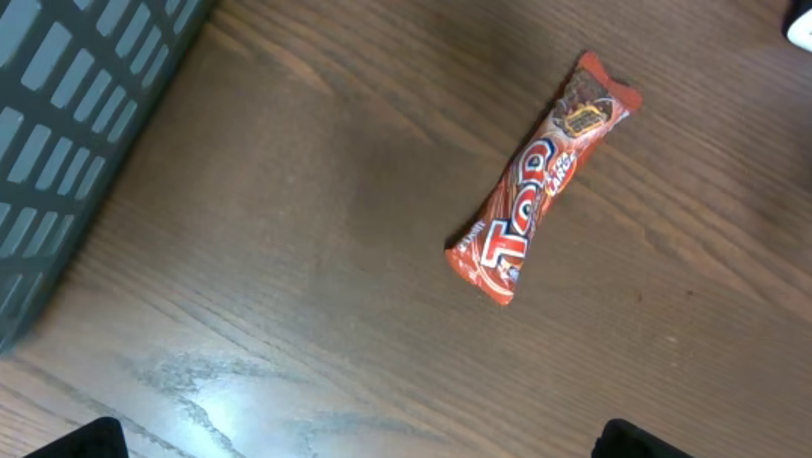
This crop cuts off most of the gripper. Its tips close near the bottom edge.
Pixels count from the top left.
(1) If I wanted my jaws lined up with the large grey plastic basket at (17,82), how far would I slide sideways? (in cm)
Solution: left 12.3
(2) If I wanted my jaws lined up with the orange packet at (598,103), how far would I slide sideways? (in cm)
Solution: right 16.3
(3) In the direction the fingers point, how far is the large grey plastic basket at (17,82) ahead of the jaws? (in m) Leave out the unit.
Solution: 0.118
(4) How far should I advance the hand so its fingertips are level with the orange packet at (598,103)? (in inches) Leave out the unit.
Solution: 10.9
